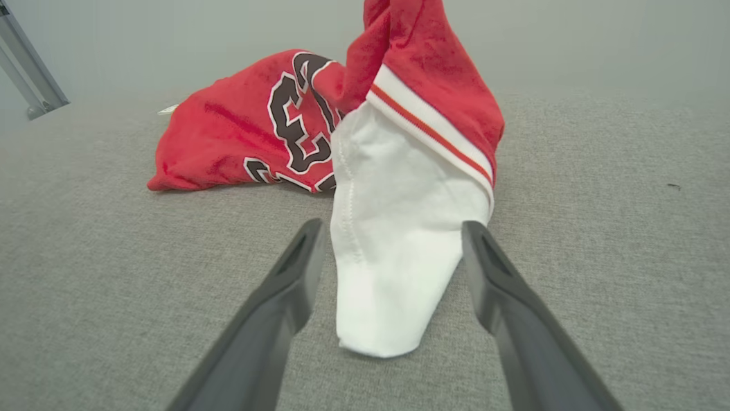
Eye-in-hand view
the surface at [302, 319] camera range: 8.4 centimeters
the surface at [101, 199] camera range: 28.2 centimeters
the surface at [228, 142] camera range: 26.7 centimeters
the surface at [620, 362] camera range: 13.9 centimeters
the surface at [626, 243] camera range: 18.0 centimeters
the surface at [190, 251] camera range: 22.1 centimeters
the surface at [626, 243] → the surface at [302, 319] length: 18.6 centimeters
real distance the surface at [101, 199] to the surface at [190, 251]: 12.4 centimeters
